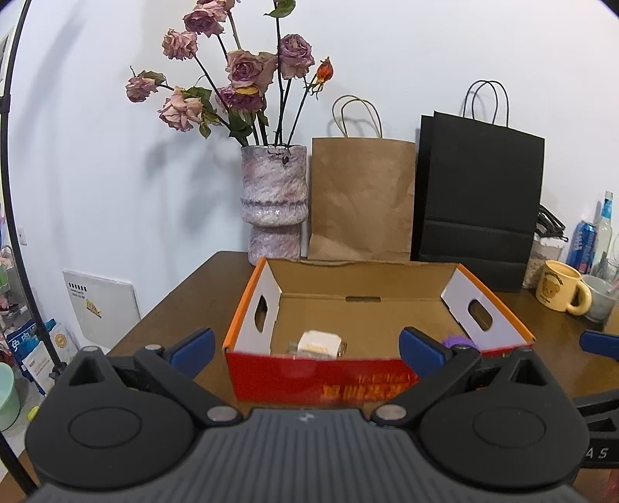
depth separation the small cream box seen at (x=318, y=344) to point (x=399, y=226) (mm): 242
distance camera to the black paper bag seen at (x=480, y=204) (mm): 462
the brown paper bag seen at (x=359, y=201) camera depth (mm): 544
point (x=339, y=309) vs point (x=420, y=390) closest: point (x=420, y=390)
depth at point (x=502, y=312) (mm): 308
